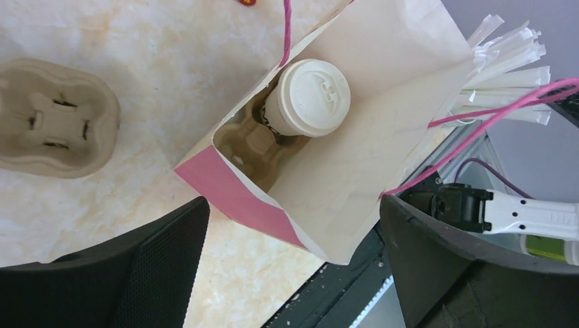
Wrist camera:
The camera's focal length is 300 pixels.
Looking at the image, does the brown pulp cup carrier at (59, 104) sit to the right of the end effector?
no
Fingertips to the paper bag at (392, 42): how far?
about 20.9 centimeters
From the tips of the fingers, how far forward along the approach axis is the brown pulp cup carrier at (59, 104)?
about 16.7 centimeters
